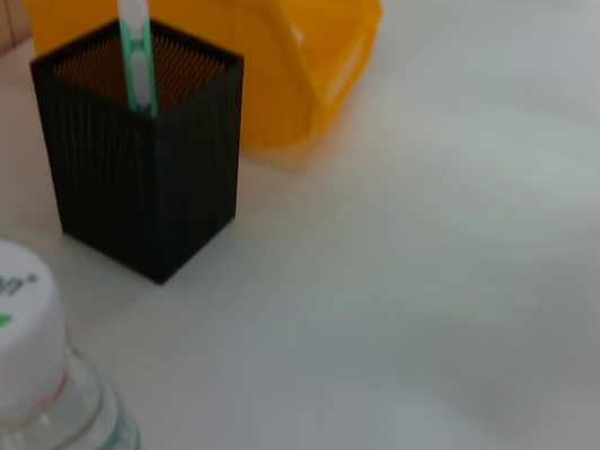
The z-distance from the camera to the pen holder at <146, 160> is 12.2 in.
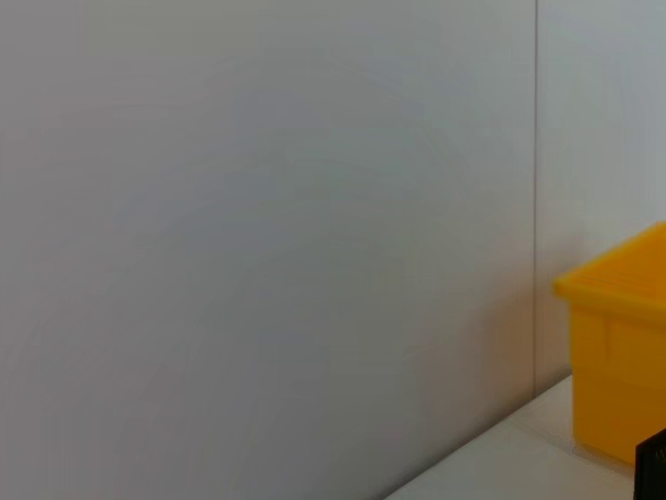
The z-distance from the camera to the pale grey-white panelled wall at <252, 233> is 13.3 in.
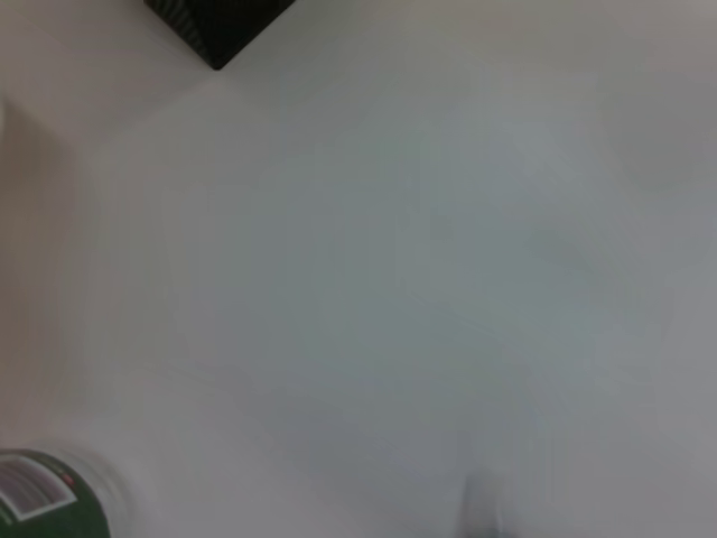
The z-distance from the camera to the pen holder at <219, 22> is 8.5 in.
